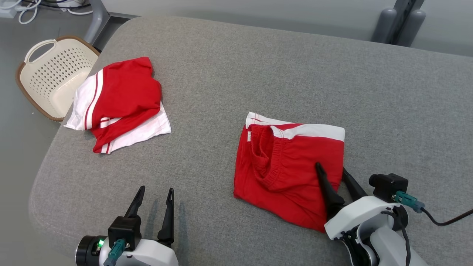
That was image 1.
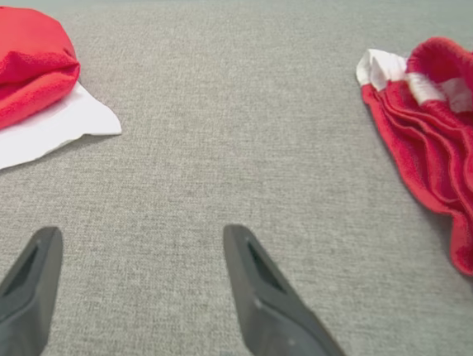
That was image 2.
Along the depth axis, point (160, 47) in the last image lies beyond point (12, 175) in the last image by 11.2cm.
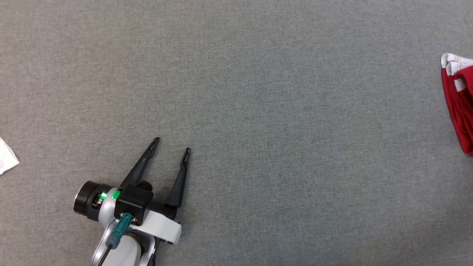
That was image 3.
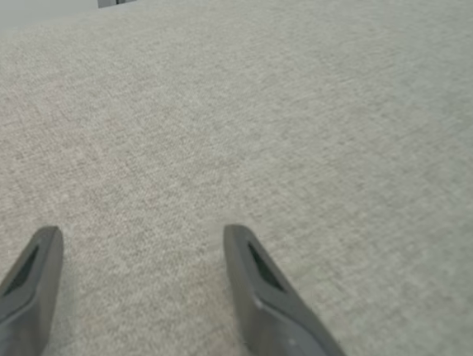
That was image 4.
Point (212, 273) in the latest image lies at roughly 10.6cm from the camera.
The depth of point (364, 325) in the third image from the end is 15.0cm.
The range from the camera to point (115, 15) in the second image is 37.0cm.
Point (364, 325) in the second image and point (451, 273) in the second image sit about 4.2cm from each other.
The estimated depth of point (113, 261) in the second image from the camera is 16.0cm.
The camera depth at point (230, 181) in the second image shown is 19.5cm.
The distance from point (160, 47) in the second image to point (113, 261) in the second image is 19.6cm.
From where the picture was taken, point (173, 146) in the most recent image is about 14.6cm away.
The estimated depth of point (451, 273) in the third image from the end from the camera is 16.6cm.
